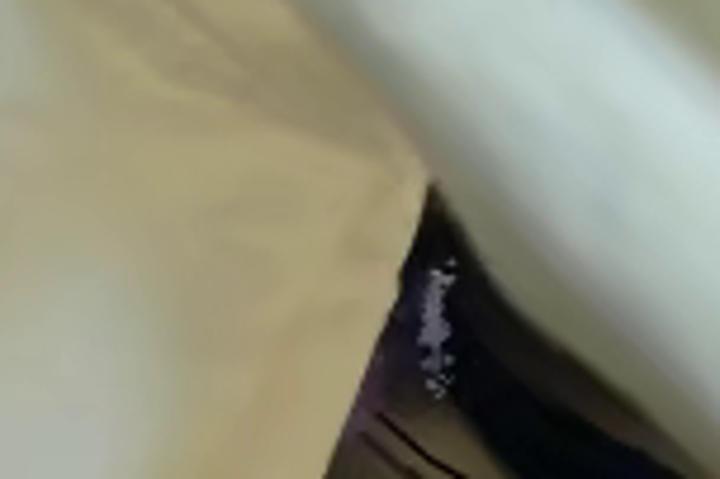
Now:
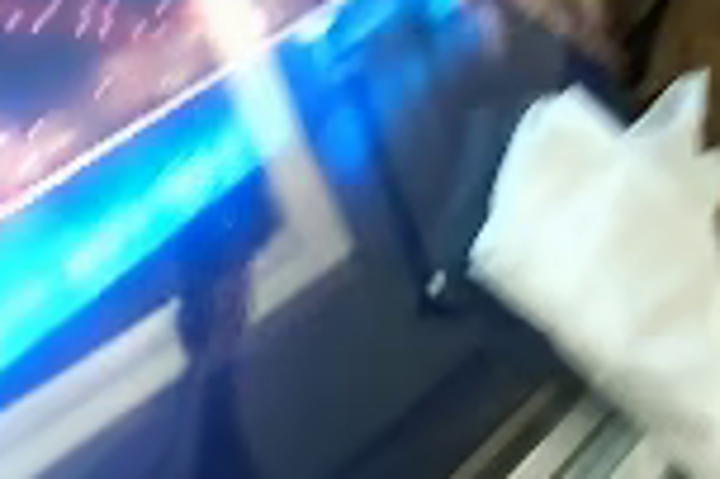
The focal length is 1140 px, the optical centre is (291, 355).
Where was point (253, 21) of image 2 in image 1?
out of view
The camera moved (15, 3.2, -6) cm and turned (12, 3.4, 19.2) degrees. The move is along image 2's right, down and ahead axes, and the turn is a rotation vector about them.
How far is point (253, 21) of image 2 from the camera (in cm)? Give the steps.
In image 1: out of view, so can't triangulate
Estimated depth ≈ 46.5 cm
